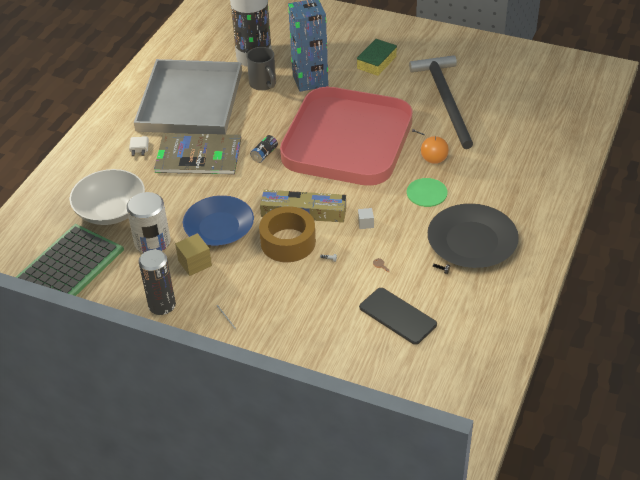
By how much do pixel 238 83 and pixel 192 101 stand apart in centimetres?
12.2

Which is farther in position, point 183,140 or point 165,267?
point 183,140

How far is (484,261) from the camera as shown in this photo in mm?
2118

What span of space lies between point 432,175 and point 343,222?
0.783 feet

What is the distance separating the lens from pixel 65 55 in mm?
3834

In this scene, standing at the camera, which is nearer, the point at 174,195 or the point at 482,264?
the point at 482,264

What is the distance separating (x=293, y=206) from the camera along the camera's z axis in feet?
7.255

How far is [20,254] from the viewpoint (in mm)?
2189

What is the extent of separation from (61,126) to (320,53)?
137.8cm

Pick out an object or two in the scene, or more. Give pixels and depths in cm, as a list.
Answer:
- mug (261,68): 249.9 cm
- box (308,203): 221.6 cm

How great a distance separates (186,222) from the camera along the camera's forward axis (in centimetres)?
221.2

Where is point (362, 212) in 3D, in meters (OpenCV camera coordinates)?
(0.087, -0.056, 2.201)

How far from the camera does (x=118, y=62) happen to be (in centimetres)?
379.4

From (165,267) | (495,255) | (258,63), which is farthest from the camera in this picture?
(258,63)

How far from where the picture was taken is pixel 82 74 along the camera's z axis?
3.751m

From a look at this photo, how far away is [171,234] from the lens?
221.6 centimetres

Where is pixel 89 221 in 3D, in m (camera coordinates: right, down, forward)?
(-0.472, -0.038, 2.203)

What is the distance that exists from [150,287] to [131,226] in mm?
188
